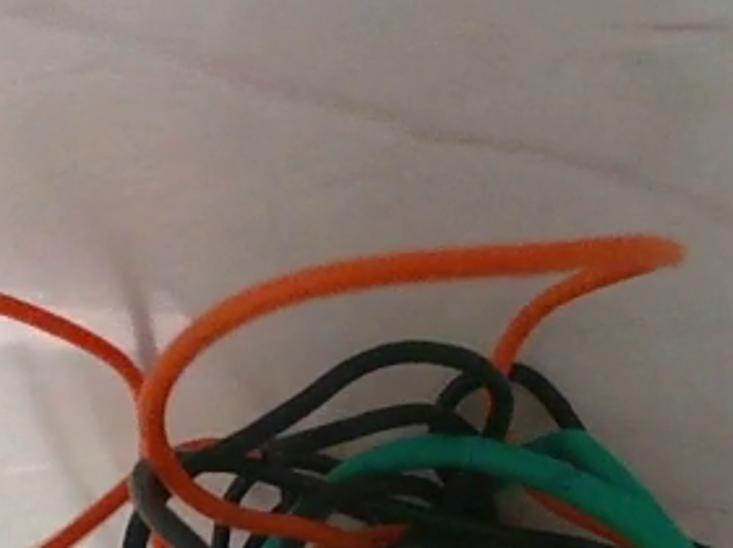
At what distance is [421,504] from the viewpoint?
9.3 centimetres

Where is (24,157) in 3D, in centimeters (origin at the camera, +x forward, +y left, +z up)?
(9.2, 3.2, 1.1)

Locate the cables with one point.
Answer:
(447, 536)

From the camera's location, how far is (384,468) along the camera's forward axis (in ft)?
0.296

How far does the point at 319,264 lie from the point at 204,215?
1.1cm

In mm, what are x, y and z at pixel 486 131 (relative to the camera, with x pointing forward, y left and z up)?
(88, -10, 12)

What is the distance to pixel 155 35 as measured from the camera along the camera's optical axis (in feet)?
0.284

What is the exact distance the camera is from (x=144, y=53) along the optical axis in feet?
0.287

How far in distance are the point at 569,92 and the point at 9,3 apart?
4.8cm

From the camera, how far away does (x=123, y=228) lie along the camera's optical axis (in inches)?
3.73

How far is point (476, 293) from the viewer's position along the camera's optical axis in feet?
0.309

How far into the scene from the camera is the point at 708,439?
0.099 m

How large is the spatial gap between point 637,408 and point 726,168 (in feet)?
0.077

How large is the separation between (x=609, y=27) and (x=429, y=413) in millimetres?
37

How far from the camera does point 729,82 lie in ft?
0.277
